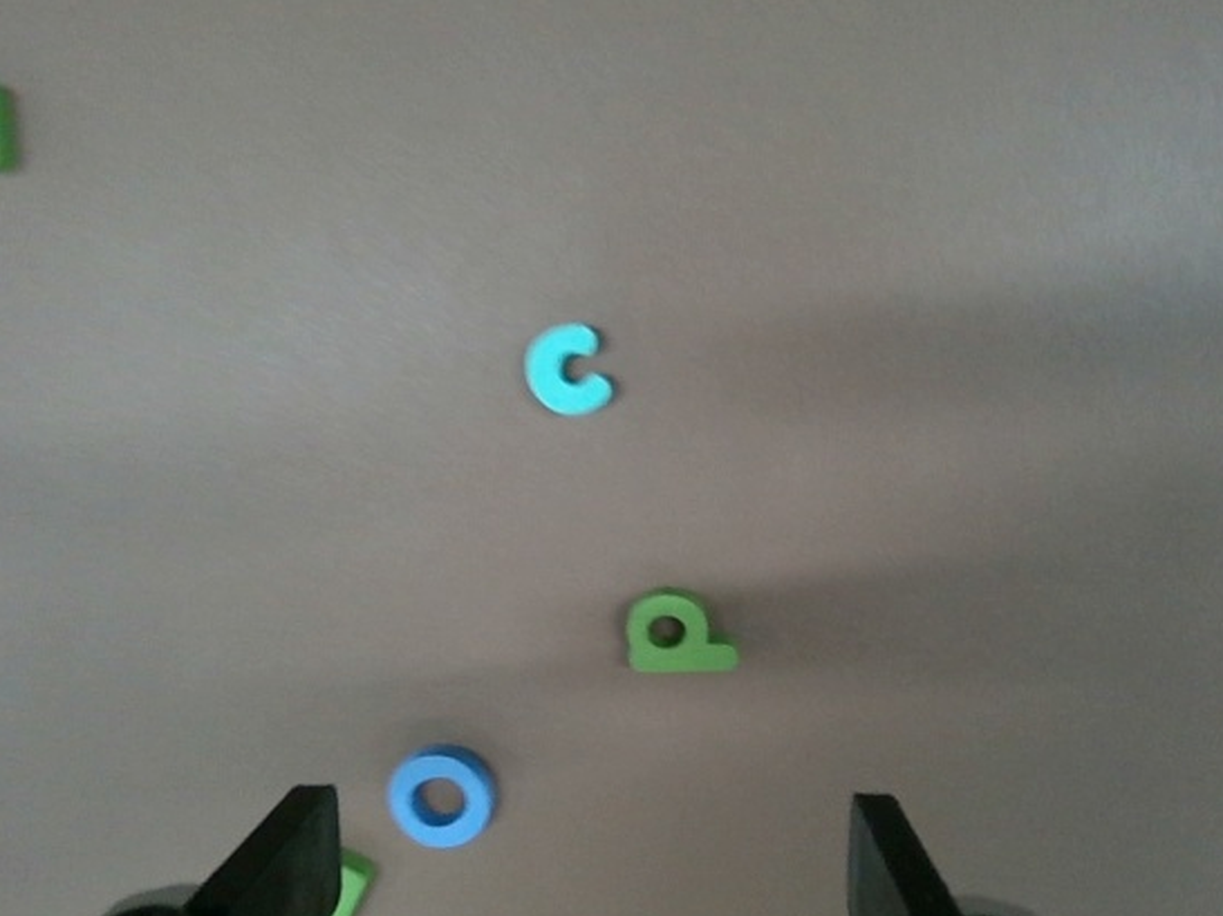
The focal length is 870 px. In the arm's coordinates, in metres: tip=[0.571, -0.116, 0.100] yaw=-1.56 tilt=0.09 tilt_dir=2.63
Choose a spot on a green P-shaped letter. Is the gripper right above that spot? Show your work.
Green P-shaped letter: pixel (655, 652)
Where the gripper would land: (630, 657)
Offset right in the image ≈ 0.008 m
Offset up in the image ≈ 0.001 m
Image right, in the arm's axes = (cos(yaw), sin(yaw)) = (cos(-1.56), sin(-1.56)) = (0.011, -1.000)
Image up, in the arm's axes = (-sin(yaw), cos(yaw)) = (1.000, 0.011)
Move = offset right × image right + offset up × image up = 0.008 × (0.011, -1.000) + 0.001 × (1.000, 0.011) = (0.001, -0.008) m
Goal = tip + move = (0.571, -0.116) + (0.001, -0.008) = (0.572, -0.124) m
Distance to move = √(0.001² + (-0.008)²) = 0.008 m
Lined up (within 0.02 m)? 0.008 < 0.02, so yes
